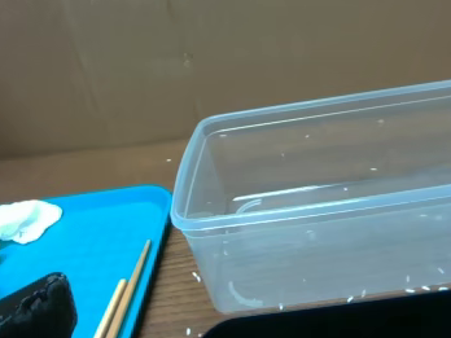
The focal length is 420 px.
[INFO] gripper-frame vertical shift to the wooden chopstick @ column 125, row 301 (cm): 19.1 down
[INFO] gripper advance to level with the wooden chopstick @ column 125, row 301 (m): 0.187
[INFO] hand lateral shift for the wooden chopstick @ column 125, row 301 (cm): 12.3 left
